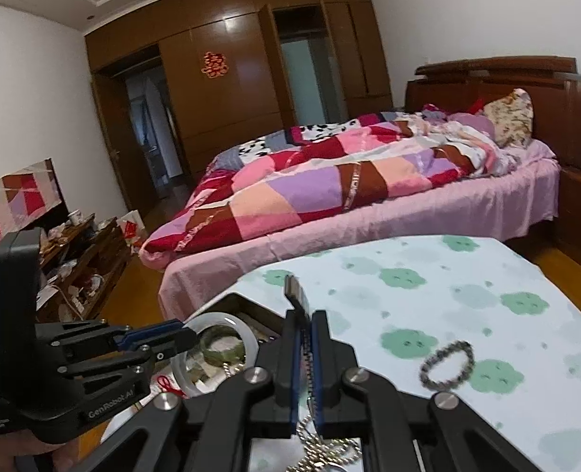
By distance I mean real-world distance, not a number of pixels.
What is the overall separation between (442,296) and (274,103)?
3231 mm

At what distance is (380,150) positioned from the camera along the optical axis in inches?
47.54

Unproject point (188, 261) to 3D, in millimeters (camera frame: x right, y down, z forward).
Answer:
(-350, 84, 947)

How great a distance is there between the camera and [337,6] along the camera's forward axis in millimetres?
2614

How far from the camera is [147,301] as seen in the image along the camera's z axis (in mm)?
1668

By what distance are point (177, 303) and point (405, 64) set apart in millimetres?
3245

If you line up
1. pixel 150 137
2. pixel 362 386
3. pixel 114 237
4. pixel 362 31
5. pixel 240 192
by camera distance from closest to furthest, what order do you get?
pixel 362 386, pixel 240 192, pixel 114 237, pixel 362 31, pixel 150 137

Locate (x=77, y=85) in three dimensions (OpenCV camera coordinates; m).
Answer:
(-2.317, -1.647, 2.181)

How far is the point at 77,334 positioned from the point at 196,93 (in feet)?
10.975

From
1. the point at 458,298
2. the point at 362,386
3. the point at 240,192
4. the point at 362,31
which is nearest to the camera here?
the point at 362,386

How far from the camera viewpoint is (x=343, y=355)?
8.9cm

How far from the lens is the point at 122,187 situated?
302.2 centimetres

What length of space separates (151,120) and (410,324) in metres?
4.903

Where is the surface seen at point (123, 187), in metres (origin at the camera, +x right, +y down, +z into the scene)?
(-1.999, -0.593, 3.024)

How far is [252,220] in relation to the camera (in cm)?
97.6

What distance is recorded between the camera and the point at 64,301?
1.307 meters

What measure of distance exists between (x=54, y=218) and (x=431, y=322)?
7.680ft

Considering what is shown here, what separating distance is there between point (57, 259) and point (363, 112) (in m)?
3.404

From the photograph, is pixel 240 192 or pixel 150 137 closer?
pixel 240 192

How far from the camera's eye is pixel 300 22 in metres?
3.059

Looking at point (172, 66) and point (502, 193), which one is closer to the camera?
point (502, 193)

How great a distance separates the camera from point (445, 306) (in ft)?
1.055

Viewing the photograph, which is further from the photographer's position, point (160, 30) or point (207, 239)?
point (160, 30)
